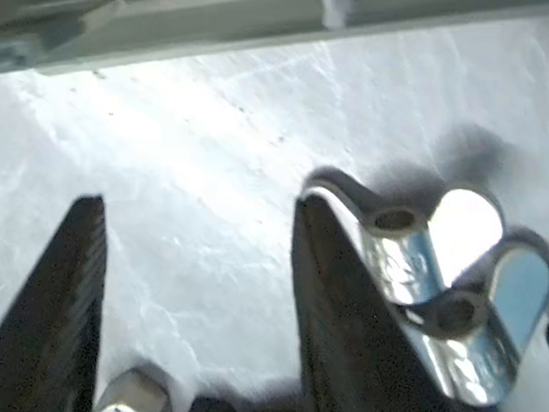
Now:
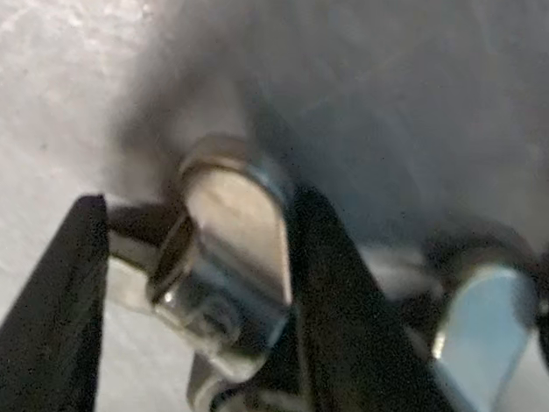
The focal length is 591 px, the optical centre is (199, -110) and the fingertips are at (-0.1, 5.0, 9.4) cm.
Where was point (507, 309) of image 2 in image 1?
[533, 281]
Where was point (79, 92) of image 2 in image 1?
[319, 110]
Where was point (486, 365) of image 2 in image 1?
[518, 313]
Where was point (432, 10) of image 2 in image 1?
[527, 123]
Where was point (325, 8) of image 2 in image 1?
[473, 105]
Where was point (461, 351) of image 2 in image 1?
[502, 297]
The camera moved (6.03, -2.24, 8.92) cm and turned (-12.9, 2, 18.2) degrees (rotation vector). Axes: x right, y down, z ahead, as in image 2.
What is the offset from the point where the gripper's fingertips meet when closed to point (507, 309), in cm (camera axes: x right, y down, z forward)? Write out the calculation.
Match in image 1: (533, 281)
Lens distortion: small
Corrected for the turn = (533, 281) rotated by (12.9, -2, -18.2) degrees = (552, 6)
Disparity in y = 6 - 309 = -303 px
Pixels from centre = 6 - (-110) = 116 px
Depth = (focal length * move down - pixels from centre * move ahead) / disparity = (591 * (-2.24) - 116 * 8.92) / (-303) = (-1323.84 - 1034.72) / (-303) = -2358.56 / (-303) = 7.8 cm
Right of the camera: about 4.1 cm
Down from the camera: about 5.2 cm
Offset = (right, down, depth) - fingertips = (4.1, 5.2, 7.8) - (-0.1, 5.0, 9.4) = (4.2, 0.2, -1.6) cm
Would the fingertips close on that exact spot? maybe
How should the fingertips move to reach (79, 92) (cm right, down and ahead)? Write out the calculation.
Match in image 1: (319, 110)
Lens distortion: small
Corrected for the turn = (319, 110) rotated by (12.9, -2, -18.2) degrees = (332, -73)
Disparity in x = 332 - 79 = 253 px
Pixels from centre = 332 - 199 = 133 px
Depth = (focal length * move right - pixels from centre * move ahead) / disparity = (591 * 6.03 - 133 * 8.92) / 253 = (3563.73 - 1186.36) / 253 = 2377.37 / 253 = 9.4 cm
Right of the camera: about -1.9 cm
Down from the camera: about 3.0 cm
Offset = (right, down, depth) - fingertips = (-1.9, 3.0, 9.4) - (-0.1, 5.0, 9.4) = (-1.8, -2.0, 0.0) cm
Would the fingertips close on that exact spot? no
